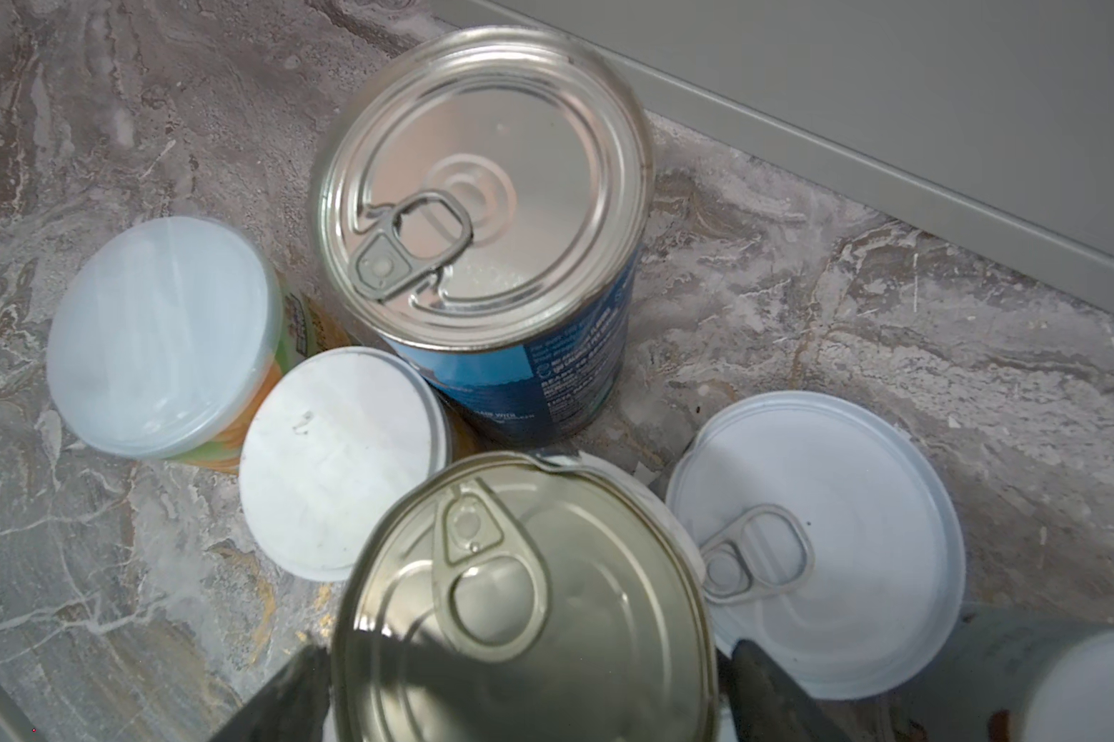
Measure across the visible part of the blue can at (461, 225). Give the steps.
True size: about 8.4 cm
Edges: (311, 200), (637, 256)
Size in the image = sqrt((637 - 311)^2 + (256 - 200)^2) = 331 px
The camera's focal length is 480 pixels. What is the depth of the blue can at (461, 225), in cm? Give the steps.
Distance = focal length * true size / size in the image = 480 * 8.4 / 331 = 12.2 cm
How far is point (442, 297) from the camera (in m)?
0.11
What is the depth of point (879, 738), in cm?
16.5
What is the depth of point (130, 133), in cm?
29.6
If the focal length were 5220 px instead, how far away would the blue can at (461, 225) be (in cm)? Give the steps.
Distance = focal length * true size / size in the image = 5220 * 8.4 / 331 = 132.5 cm
